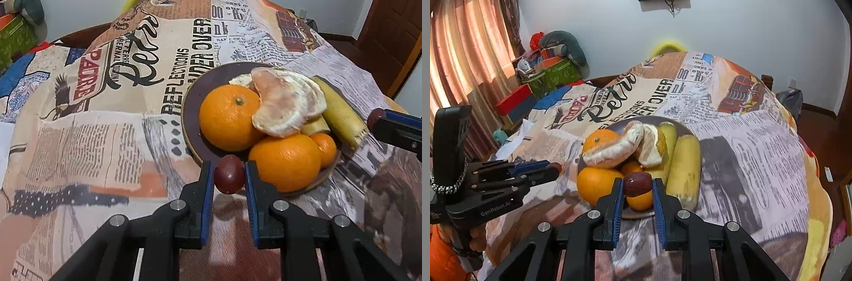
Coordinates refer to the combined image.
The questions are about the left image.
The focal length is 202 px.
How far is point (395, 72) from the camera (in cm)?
150.7
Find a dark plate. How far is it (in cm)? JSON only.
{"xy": [194, 100], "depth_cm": 22.7}
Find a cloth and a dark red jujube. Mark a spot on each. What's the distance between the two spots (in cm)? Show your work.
Cloth: at (99, 134), depth ≈ 18.5 cm
Dark red jujube: at (229, 173), depth ≈ 11.7 cm
Offset across the image ≈ 14.3 cm
Depth offset = 18.5 − 11.7 = 6.8 cm
Distance = √(offset across the image² + depth offset²) = √(14.3² + 6.8²) = 15.8 cm
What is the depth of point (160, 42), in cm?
39.0
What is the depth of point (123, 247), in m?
0.054
